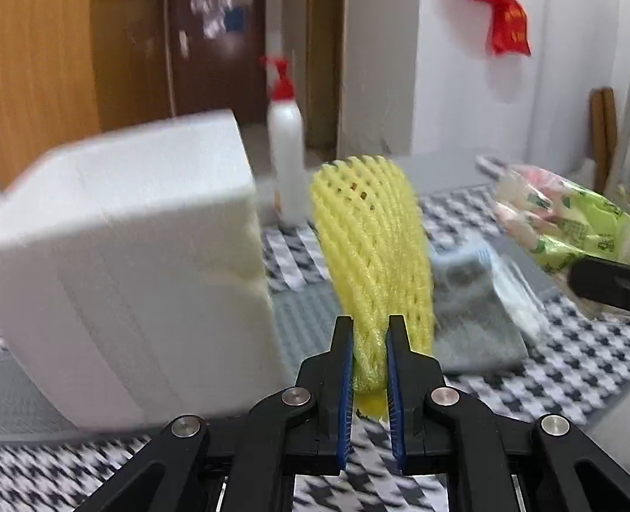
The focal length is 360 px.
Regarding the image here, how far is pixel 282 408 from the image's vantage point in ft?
0.258

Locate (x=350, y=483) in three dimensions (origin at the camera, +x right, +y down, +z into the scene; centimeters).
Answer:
(1.6, 13.9, 18.7)

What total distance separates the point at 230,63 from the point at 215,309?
382.4cm

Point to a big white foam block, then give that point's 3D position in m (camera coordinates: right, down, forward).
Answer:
(132, 271), at (-0.087, 0.008, 0.155)

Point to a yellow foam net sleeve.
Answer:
[375, 260]

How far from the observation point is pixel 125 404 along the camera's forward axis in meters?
0.202

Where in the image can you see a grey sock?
(468,318)

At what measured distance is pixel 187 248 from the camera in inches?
6.22

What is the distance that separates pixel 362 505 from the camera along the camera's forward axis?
17.4 cm

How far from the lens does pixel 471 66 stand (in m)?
1.318

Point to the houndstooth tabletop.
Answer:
[74,487]

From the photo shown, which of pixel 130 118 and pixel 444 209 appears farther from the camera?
pixel 130 118

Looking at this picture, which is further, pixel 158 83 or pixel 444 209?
pixel 158 83

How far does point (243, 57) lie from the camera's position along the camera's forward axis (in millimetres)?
3319

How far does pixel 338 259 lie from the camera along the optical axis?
5.15 inches

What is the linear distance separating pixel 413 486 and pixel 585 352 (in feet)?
0.632

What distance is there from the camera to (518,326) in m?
0.245

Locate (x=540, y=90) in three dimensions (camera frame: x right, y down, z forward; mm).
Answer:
(1168, -877, 1476)

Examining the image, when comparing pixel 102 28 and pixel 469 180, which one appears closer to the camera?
pixel 469 180

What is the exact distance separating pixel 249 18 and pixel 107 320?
3871 mm

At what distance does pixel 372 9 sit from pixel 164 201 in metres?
1.810
